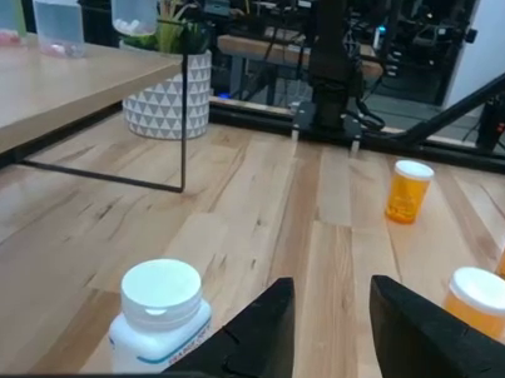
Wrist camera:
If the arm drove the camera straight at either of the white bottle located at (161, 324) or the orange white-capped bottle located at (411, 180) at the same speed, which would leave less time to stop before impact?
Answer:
The white bottle.
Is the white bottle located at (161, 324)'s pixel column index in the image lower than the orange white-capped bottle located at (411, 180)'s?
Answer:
Yes.
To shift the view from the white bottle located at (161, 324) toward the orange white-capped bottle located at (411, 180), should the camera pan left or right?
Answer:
Right.
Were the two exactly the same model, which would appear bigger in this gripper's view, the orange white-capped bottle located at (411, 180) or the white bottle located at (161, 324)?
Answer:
The white bottle.
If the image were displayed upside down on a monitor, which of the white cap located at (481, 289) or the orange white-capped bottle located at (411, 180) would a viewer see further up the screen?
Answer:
The white cap.
